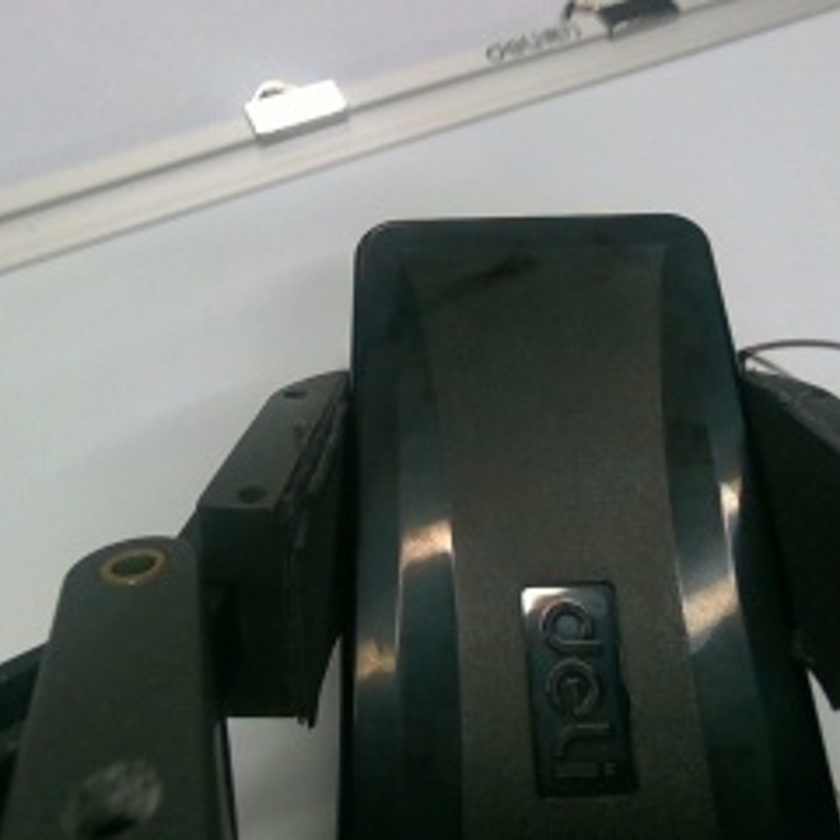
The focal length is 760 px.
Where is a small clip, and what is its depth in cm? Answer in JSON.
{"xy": [292, 106], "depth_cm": 14.4}
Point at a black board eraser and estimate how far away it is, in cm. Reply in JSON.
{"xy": [537, 390], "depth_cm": 8.4}
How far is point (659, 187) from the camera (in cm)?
15.2
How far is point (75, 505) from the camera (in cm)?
11.8
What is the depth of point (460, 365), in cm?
8.6
